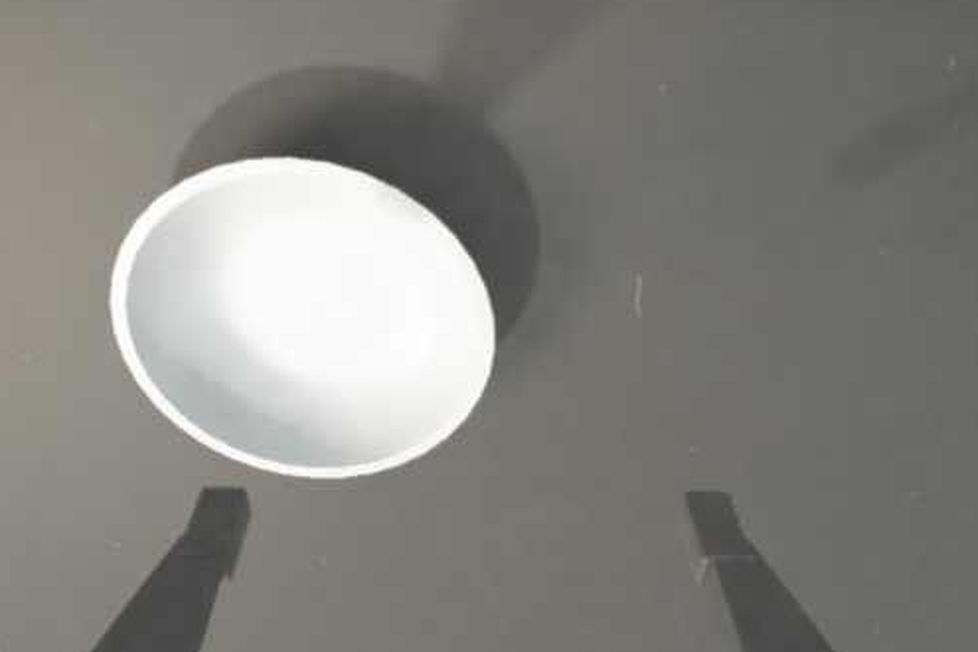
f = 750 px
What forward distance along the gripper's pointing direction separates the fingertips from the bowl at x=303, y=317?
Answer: 6.3 cm.
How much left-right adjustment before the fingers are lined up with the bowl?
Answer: Left: 4.1 cm.
